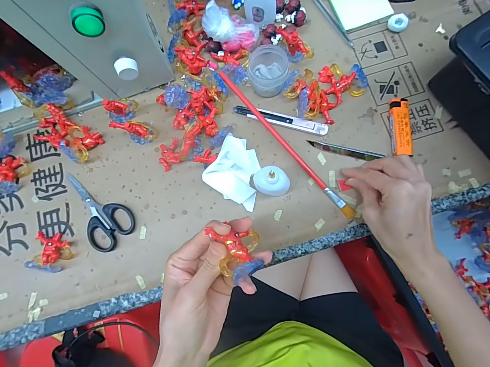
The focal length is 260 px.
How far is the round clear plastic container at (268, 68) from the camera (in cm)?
35.5
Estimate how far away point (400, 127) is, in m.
0.335
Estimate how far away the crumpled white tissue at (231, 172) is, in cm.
33.3
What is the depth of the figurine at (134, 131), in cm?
35.1
